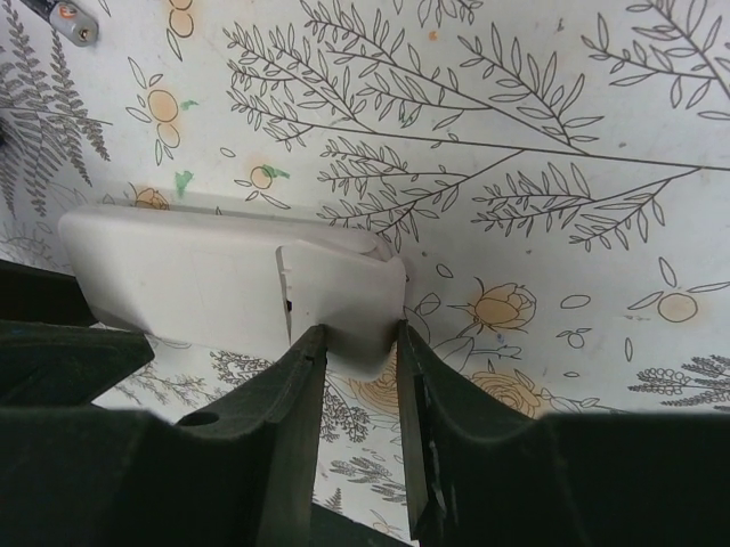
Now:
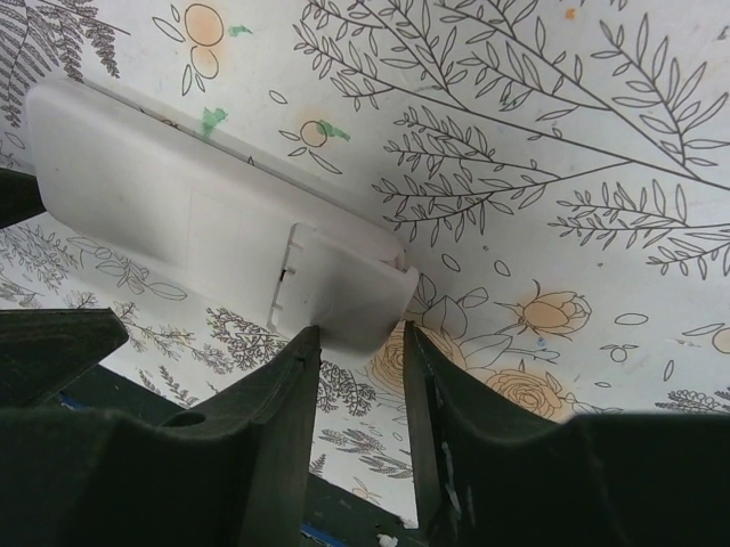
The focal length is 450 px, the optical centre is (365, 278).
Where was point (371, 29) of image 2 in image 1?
[284, 81]
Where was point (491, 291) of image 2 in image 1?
[441, 295]
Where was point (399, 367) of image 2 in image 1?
[383, 384]
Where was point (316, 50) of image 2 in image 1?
[247, 108]
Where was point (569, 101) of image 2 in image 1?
[455, 108]
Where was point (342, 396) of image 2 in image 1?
[340, 422]
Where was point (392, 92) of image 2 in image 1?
[313, 130]
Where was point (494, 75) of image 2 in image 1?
[388, 99]
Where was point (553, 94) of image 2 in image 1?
[440, 104]
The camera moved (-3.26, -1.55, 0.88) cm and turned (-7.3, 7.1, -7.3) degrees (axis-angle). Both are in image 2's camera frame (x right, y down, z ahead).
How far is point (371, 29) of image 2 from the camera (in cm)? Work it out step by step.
In image 1: (284, 81)
Lens distortion: small
With the camera's turn undone = (284, 81) rotated by (7.3, -7.1, 7.3) degrees = (250, -12)
Shift in x = 250 − 371 = -121 px
Pixels from centre = 250 − 365 = -115 px
Depth = (focal length × move right − pixels from centre × move ahead) ÷ shift = (450 × (-3.26) − (-115) × 0.88) ÷ (-121) = (-1467 − (-101.2)) ÷ (-121) = -1365.8 ÷ (-121) = 11.3 cm
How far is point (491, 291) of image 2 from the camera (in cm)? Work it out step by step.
In image 1: (441, 295)
Lens distortion: small
With the camera's turn undone = (441, 295) rotated by (7.3, -7.1, 7.3) degrees = (386, 244)
Shift in x = 386 − 491 = -105 px
Pixels from centre = 386 − 365 = 21 px
Depth = (focal length × move right − pixels from centre × move ahead) ÷ shift = (450 × (-3.26) − 21 × 0.88) ÷ (-105) = (-1467 − 18.48) ÷ (-105) = -1485.48 ÷ (-105) = 14.1 cm
